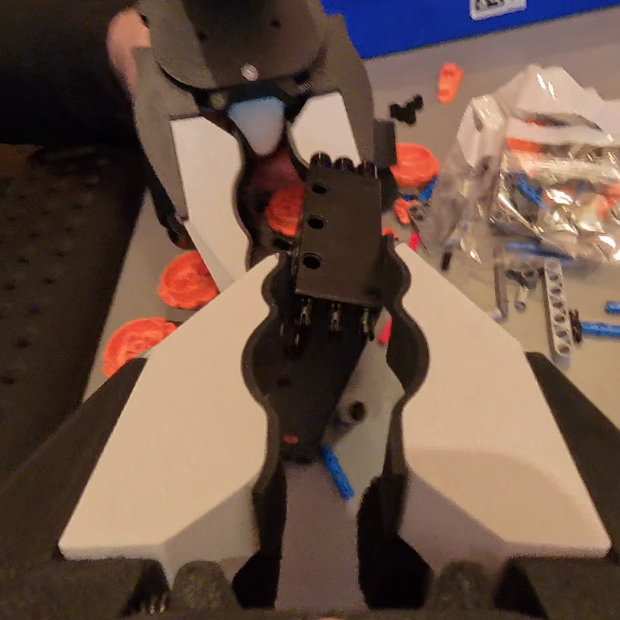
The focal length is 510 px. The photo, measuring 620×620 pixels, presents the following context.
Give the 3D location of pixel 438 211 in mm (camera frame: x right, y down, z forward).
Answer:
(72, -54, 277)

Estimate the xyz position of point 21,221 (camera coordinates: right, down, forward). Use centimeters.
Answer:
(-18.5, -5.8, 34.2)

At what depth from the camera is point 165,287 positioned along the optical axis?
11.21 inches

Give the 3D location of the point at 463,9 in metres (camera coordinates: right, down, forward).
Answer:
(0.119, -0.230, 0.380)

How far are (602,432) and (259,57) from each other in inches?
7.46

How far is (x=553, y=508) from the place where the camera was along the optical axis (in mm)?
66

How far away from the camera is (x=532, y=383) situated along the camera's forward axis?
8.6 centimetres

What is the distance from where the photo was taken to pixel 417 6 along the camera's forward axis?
376 millimetres

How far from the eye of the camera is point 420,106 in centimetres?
35.2

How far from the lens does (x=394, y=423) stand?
0.260 feet

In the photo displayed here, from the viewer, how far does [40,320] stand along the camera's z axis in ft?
0.92

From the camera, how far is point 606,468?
71 mm

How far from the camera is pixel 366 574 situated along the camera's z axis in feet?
0.61
